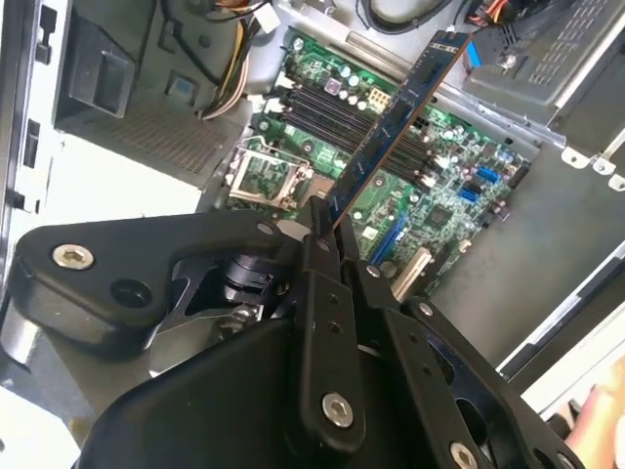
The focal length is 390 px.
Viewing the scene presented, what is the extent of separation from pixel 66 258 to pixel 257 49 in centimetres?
29.9

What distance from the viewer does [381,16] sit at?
12.39 inches

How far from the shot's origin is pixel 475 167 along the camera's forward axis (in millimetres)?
352

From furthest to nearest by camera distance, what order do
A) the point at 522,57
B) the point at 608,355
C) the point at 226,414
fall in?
the point at 608,355 → the point at 522,57 → the point at 226,414

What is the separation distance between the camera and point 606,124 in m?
0.30

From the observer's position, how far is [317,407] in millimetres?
61

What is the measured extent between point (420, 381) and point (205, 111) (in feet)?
0.98

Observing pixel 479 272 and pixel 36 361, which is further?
pixel 479 272

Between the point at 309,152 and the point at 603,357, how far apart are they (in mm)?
480

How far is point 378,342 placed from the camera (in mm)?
92

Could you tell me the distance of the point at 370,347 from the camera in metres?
0.09

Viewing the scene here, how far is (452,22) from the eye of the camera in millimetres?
316

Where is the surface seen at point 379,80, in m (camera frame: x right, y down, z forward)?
(0.057, -0.129, 0.324)

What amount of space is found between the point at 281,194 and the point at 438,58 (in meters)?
0.25

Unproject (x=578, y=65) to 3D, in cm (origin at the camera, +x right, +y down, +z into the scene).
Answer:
(14.2, -8.9, 20.3)

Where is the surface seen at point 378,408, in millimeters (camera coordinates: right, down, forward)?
(13, 34, 75)

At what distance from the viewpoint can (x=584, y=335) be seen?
0.25 m

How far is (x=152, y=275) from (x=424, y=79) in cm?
10.7

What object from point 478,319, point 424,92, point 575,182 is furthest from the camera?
point 478,319

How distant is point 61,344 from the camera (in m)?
0.07

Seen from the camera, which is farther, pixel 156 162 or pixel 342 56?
pixel 342 56

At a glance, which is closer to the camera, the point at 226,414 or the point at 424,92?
the point at 226,414

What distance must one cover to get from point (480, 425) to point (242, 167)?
28.3 cm
